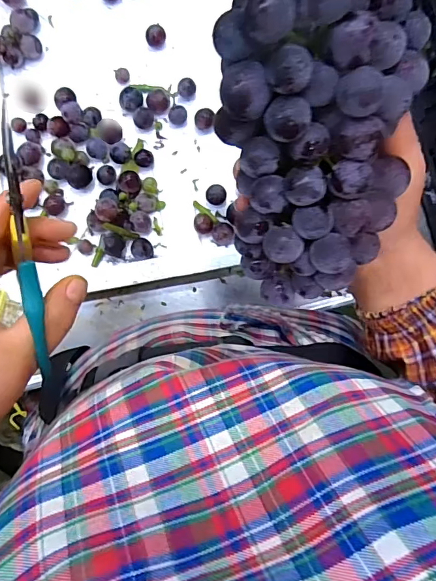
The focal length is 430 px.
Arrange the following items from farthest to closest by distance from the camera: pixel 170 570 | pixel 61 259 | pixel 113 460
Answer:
1. pixel 61 259
2. pixel 113 460
3. pixel 170 570

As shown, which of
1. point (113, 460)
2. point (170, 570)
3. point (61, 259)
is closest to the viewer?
point (170, 570)

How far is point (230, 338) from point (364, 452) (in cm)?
18.3

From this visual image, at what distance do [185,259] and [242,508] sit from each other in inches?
11.90

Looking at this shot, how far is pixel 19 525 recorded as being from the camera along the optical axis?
0.193 metres

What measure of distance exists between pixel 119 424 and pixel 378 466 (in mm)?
126

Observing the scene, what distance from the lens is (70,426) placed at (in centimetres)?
23.6

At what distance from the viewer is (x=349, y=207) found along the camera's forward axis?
23.0cm

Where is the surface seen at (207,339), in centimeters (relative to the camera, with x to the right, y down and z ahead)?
(-1.0, 4.1, 36.4)

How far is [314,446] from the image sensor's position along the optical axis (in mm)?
203

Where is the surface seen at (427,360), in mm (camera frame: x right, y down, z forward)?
(145, 48, 309)

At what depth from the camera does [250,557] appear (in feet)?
0.592

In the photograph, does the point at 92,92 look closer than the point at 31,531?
No

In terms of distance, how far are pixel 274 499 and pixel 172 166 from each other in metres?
0.368

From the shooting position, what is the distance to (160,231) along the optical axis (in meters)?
0.471

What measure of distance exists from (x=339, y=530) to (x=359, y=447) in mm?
37

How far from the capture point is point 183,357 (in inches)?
10.56

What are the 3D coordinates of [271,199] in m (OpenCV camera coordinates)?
(0.029, -0.049, 0.229)

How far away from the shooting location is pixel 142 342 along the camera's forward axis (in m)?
0.368

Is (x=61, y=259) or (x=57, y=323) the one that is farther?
(x=61, y=259)

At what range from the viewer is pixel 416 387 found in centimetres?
25.3

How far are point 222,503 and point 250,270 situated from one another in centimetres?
13.7

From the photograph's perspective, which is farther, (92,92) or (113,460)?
(92,92)
